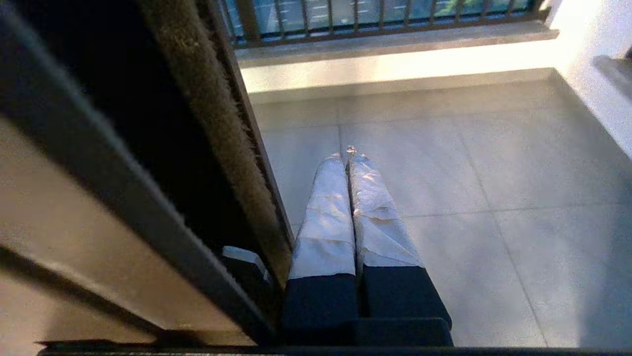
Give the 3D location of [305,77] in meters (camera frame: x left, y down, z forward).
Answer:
(0.049, -0.567, 1.730)

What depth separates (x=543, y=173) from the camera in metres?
1.356

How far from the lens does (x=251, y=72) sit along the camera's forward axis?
168.9 cm

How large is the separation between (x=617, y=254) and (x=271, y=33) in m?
1.762

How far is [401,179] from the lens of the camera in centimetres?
142.9

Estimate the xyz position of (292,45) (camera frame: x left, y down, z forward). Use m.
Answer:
(0.117, -0.717, 1.670)

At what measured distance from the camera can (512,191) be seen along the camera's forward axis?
1.327 m

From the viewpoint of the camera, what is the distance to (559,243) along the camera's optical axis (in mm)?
1175

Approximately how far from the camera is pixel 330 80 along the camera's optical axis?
69.00 inches

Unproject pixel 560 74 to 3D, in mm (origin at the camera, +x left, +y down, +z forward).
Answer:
(-1315, -573, 1674)

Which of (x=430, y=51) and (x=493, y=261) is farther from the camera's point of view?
(x=430, y=51)

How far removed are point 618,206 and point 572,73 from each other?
77.0cm

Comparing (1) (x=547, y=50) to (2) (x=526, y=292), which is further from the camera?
(1) (x=547, y=50)

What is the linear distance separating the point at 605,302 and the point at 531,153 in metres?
0.655

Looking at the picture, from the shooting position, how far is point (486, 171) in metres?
1.402

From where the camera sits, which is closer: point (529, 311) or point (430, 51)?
point (529, 311)

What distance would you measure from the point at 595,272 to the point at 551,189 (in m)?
0.355

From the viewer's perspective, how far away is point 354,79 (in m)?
1.751

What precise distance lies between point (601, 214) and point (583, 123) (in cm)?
50.4

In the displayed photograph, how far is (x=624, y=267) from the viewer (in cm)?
109.3

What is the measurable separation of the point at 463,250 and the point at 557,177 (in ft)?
1.836
